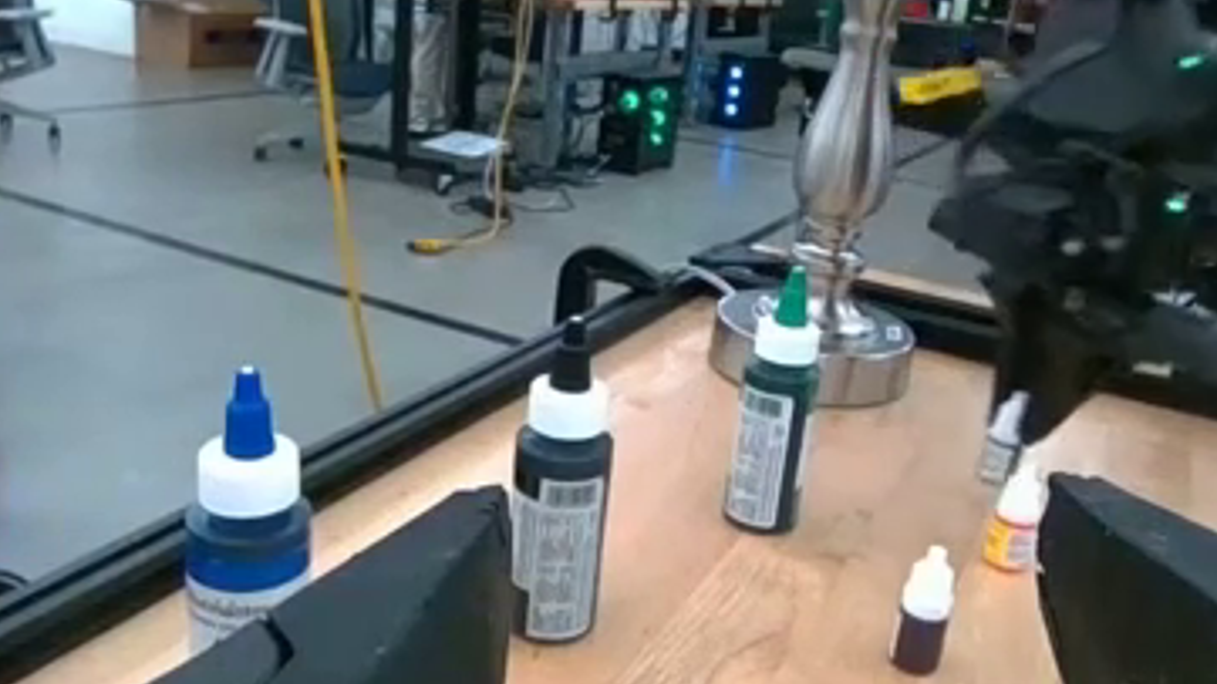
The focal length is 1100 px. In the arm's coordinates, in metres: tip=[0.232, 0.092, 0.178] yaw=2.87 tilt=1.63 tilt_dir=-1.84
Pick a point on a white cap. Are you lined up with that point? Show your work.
White cap: pixel (571, 412)
Where the gripper would land, going straight down: below the image
Gap right in the image ≈ -0.033 m
Gap up in the image ≈ 0.248 m
Image right, in the arm's axes = (cos(yaw), sin(yaw)) = (cos(2.87), sin(2.87)) = (-0.963, 0.268)
Image up, in the arm's axes = (-sin(yaw), cos(yaw)) = (-0.268, -0.963)
Move = gap right · image right + gap up · image up = -0.033 · (-0.963, 0.268) + 0.248 · (-0.268, -0.963) = (-0.035, -0.248) m
New position = tip + move = (0.232, 0.092) + (-0.035, -0.248) = (0.197, -0.156) m
Length of the move = √((-0.035)² + (-0.248)²) = 0.250 m
Lined up (within 0.02 m)? 0.250 ≥ 0.02, so no
